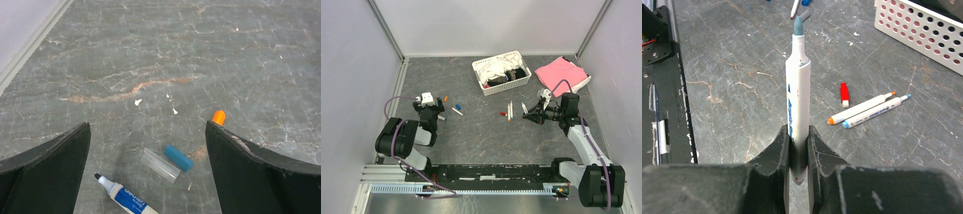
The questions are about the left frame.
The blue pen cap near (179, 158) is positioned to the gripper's right.
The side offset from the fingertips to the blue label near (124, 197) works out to 0.8 in left.
